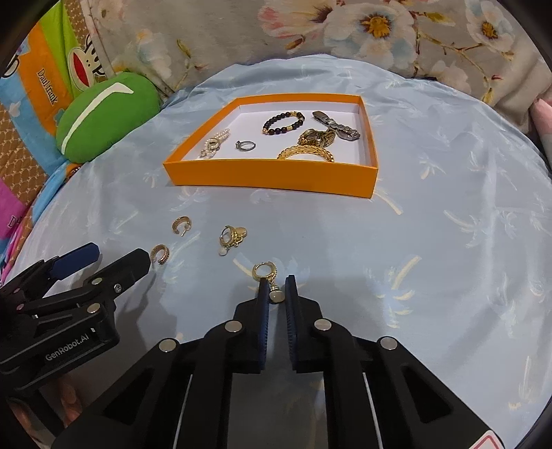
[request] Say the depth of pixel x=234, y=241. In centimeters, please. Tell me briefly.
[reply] Roughly 15.4 cm from the viewpoint.
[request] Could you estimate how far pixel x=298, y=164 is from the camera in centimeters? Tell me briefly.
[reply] Maybe 16.0 cm.
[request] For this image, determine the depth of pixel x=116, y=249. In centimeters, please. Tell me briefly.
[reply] Looks like 16.9 cm.
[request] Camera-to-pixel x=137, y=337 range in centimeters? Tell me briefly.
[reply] Looks like 11.3 cm.
